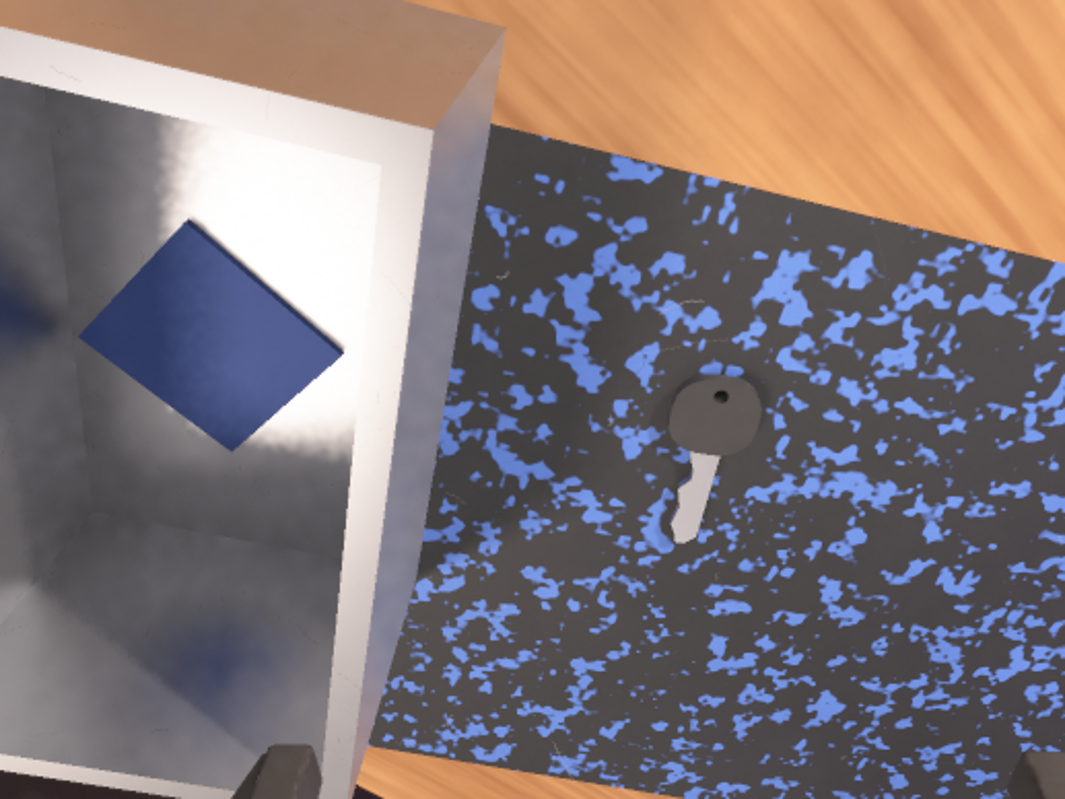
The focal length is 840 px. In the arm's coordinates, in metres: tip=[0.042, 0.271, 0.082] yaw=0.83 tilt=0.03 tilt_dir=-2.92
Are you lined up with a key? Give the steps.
Key: pixel (709, 437)
Spot straight below the gripper: (649, 373)
Gap right in the image ≈ 0.016 m
Gap up in the image ≈ -0.018 m
Image right, in the arm's axes = (cos(yaw), sin(yaw)) = (cos(0.83), sin(0.83)) = (0.675, 0.738)
Image up, in the arm's axes = (-sin(yaw), cos(yaw)) = (-0.738, 0.675)
Move = gap right × image right + gap up × image up = 0.016 × (0.675, 0.738) + (-0.018) × (-0.738, 0.675) = (0.024, 0.000) m
Target = tip + move = (0.042, 0.271) + (0.024, 0.000) = (0.066, 0.271) m
Distance to move = √(0.024² + 0.000²) = 0.024 m
Lined up (within 0.02 m)? 0.024 ≥ 0.02, so no
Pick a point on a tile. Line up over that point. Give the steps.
Tile: pixel (211, 338)
Spot straight below the gripper: (649, 373)
Gap right in the image ≈ -0.109 m
Gap up in the image ≈ 0.011 m
Image right, in the arm's axes = (cos(yaw), sin(yaw)) = (cos(0.83), sin(0.83)) = (0.675, 0.738)
Image up, in the arm's axes = (-sin(yaw), cos(yaw)) = (-0.738, 0.675)
Move = gap right × image right + gap up × image up = -0.109 × (0.675, 0.738) + 0.011 × (-0.738, 0.675) = (-0.082, -0.073) m
Target = tip + move = (0.042, 0.271) + (-0.082, -0.073) = (-0.040, 0.198) m
Distance to move = √((-0.082)² + (-0.073)²) = 0.110 m
Lined up to begin with (within 0.02 m)? 0.110 ≥ 0.02, so no
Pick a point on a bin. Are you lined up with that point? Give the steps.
Bin: pixel (83, 478)
Spot straight below the gripper: (649, 373)
Gap right in the image ≈ -0.156 m
Gap up in the image ≈ -0.034 m
Image right, in the arm's axes = (cos(yaw), sin(yaw)) = (cos(0.83), sin(0.83)) = (0.675, 0.738)
Image up, in the arm's axes = (-sin(yaw), cos(yaw)) = (-0.738, 0.675)
Move = gap right × image right + gap up × image up = -0.156 × (0.675, 0.738) + (-0.034) × (-0.738, 0.675) = (-0.080, -0.138) m
Target = tip + move = (0.042, 0.271) + (-0.080, -0.138) = (-0.038, 0.133) m
Distance to move = √((-0.080)² + (-0.138)²) = 0.160 m
Lined up (within 0.02 m)? 0.160 ≥ 0.02, so no
